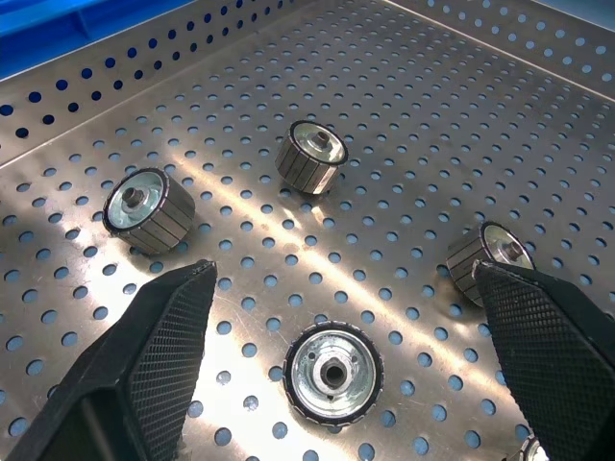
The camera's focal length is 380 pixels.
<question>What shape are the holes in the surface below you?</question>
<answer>Round</answer>
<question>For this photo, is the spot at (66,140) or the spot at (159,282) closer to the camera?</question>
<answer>spot at (159,282)</answer>
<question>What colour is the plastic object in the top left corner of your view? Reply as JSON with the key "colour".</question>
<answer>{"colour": "blue"}</answer>
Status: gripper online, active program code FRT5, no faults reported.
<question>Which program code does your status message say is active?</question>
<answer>The active program code is FRT5.</answer>
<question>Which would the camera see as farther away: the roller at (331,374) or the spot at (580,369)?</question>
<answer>roller at (331,374)</answer>
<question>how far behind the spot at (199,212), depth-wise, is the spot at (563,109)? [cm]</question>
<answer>8.9</answer>
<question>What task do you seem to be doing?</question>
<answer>I seem to be picking up small cylindrical metal parts from a perforated metal tray.</answer>
